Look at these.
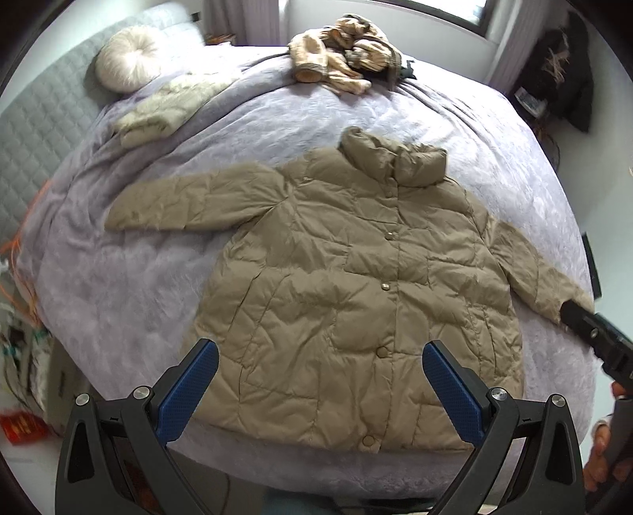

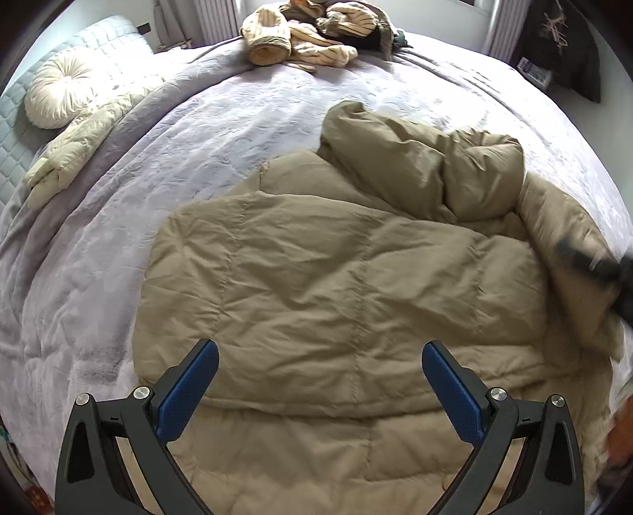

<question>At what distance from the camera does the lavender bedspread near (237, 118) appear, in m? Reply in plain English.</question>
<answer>Its depth is about 0.342 metres.</answer>
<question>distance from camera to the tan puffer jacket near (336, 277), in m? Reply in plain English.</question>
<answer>0.172 metres.</answer>
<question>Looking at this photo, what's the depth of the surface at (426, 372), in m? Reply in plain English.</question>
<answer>Around 0.099 metres.</answer>
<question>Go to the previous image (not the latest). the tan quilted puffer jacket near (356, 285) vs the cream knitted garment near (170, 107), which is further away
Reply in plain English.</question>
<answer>The cream knitted garment.</answer>
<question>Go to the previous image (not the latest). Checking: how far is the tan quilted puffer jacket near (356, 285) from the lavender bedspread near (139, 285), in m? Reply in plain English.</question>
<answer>Around 0.396 metres.</answer>
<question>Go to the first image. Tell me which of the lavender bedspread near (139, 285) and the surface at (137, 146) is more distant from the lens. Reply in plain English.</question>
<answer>My answer is the surface at (137, 146).</answer>
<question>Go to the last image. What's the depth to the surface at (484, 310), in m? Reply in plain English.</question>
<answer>The camera is 0.165 metres from the surface at (484, 310).</answer>
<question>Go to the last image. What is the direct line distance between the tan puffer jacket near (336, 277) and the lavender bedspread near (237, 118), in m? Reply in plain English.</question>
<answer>Just about 0.346 metres.</answer>
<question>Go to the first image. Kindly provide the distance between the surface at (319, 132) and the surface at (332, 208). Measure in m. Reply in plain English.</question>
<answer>roughly 0.282 metres</answer>
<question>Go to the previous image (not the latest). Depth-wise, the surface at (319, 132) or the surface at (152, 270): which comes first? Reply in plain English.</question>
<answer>The surface at (152, 270) is closer to the camera.</answer>
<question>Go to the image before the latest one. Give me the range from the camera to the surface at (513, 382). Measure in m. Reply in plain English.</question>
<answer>0.286 metres from the camera.</answer>
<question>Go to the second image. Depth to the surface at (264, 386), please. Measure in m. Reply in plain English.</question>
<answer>Maybe 0.148 metres.</answer>
